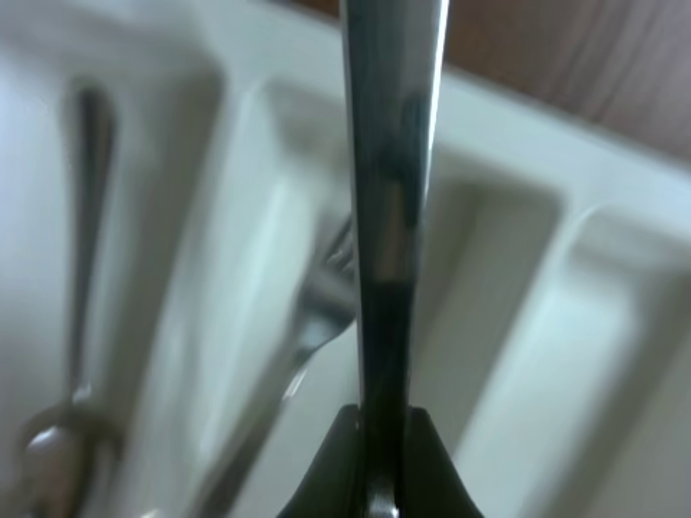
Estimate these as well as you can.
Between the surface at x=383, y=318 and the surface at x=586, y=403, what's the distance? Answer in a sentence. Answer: In the real scene, the surface at x=383, y=318 and the surface at x=586, y=403 are separated by 17.5 centimeters, point to point.
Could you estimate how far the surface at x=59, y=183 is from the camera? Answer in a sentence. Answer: From the viewpoint of this photo, the surface at x=59, y=183 is 18.6 centimeters away.
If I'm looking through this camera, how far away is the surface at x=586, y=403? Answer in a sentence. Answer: The surface at x=586, y=403 lies at roughly 19.9 centimeters from the camera.
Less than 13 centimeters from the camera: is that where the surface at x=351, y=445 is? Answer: yes
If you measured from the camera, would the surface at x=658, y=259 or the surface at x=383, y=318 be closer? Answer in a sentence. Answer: Of the surface at x=658, y=259 and the surface at x=383, y=318, the camera is closer to the surface at x=383, y=318.
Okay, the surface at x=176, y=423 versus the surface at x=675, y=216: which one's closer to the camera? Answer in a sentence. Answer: Between the surface at x=176, y=423 and the surface at x=675, y=216, the one that comes first in depth is the surface at x=675, y=216.
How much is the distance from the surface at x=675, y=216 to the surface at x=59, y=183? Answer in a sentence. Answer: Measured point to point, the surface at x=675, y=216 and the surface at x=59, y=183 are 21.6 centimeters apart.
